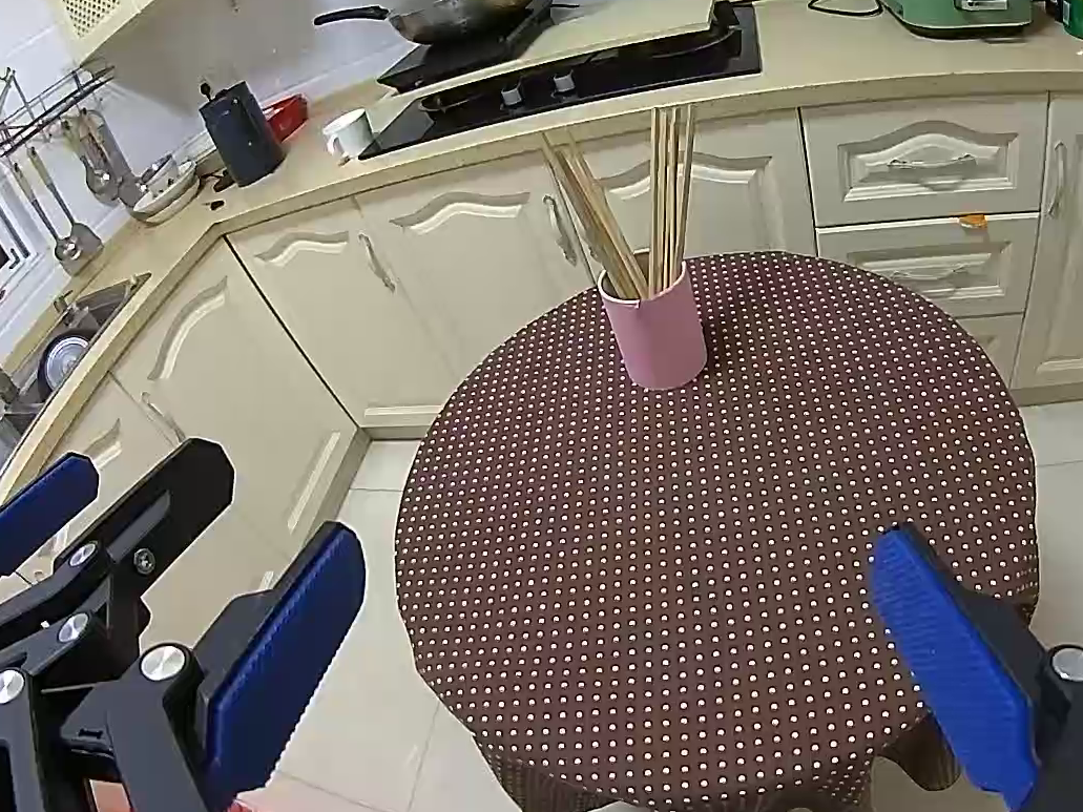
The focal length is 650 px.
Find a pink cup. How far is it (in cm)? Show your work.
Location: (661, 335)
Opposite edges: (616, 338), (699, 316)
Size in the image = √((699 − 616)² + (338 − 316)²) = 86 px
Actual size ≈ 7.7 cm
Depth = focal length × actual size / size in the image = 650 × 7.7 / 86 = 58.2 cm
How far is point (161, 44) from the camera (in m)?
1.489
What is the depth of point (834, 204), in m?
0.977
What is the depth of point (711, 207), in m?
1.025
